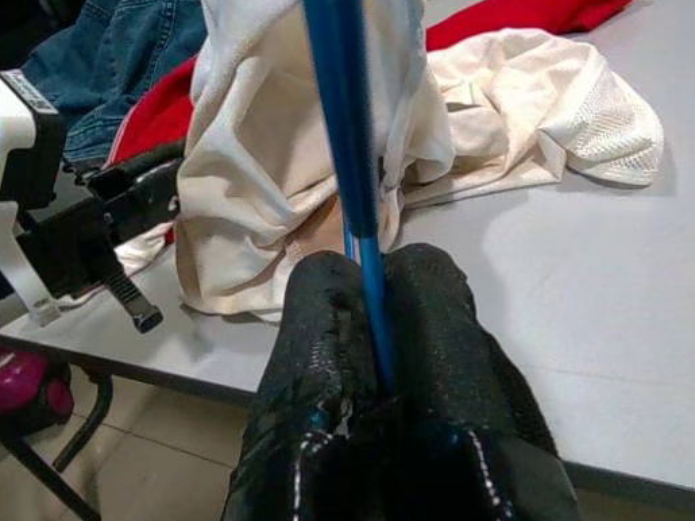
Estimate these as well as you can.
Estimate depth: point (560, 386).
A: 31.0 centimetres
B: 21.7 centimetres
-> B: 21.7 centimetres
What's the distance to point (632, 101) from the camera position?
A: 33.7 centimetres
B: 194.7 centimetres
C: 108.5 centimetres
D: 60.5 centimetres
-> A: 33.7 centimetres
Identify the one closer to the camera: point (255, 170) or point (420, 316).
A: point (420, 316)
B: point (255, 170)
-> A: point (420, 316)
